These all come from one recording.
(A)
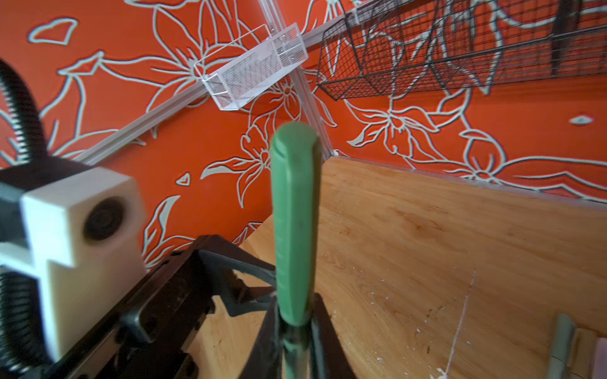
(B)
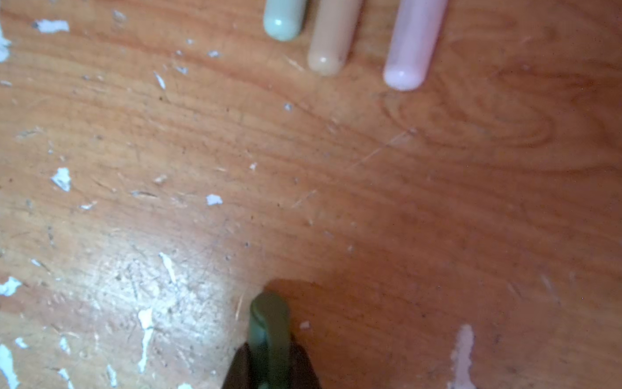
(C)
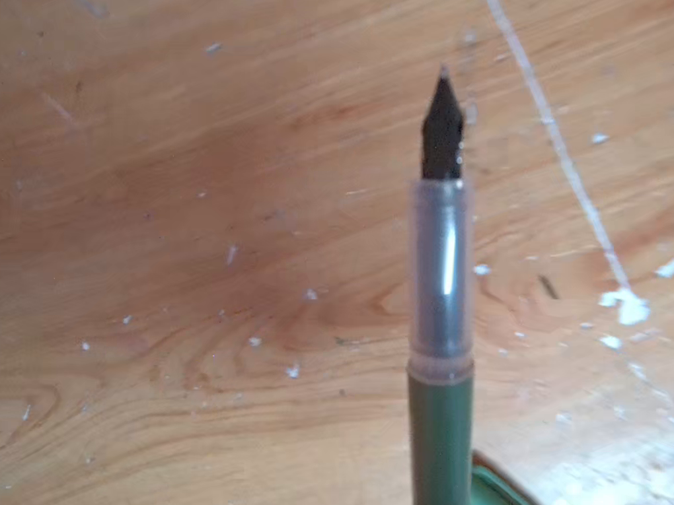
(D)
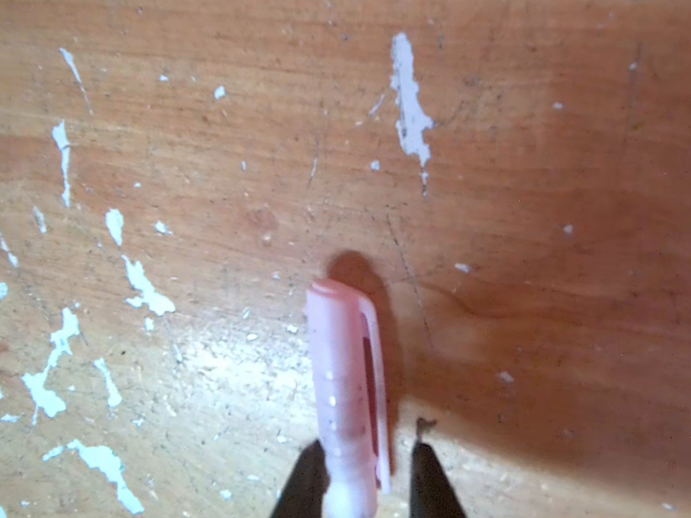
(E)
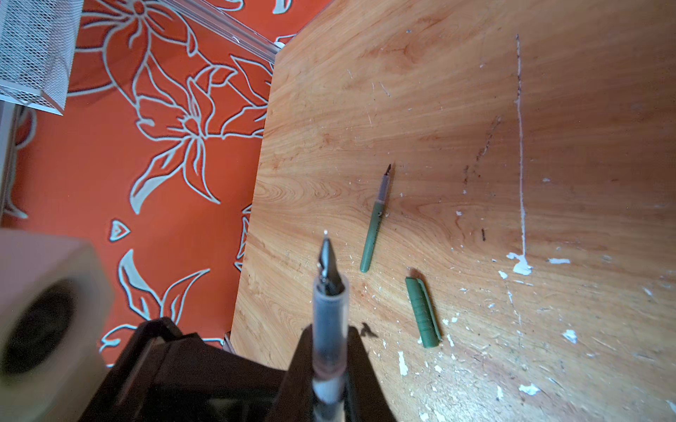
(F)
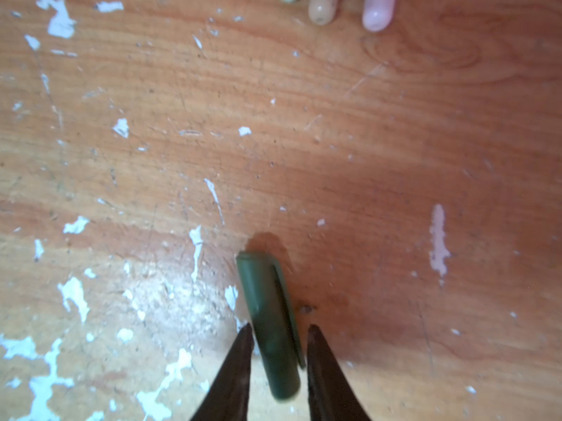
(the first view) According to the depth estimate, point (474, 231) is 412 millimetres from the camera.
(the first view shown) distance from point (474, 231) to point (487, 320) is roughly 155 millimetres
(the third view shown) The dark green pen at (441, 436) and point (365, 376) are 96 millimetres apart.
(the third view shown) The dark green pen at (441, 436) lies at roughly 73 millimetres from the camera.
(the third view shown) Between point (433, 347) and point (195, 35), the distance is 160 millimetres.
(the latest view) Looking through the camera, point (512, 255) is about 101 millimetres away.
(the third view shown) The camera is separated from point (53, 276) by 195 millimetres.
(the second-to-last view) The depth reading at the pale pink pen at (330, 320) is 68 millimetres.
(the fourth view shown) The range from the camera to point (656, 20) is 85 millimetres.
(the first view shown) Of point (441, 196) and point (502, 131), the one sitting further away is point (441, 196).
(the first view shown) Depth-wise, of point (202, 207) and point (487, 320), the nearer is point (487, 320).
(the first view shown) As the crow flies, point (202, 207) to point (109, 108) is 318 millimetres.
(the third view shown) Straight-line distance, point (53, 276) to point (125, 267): 27 millimetres.
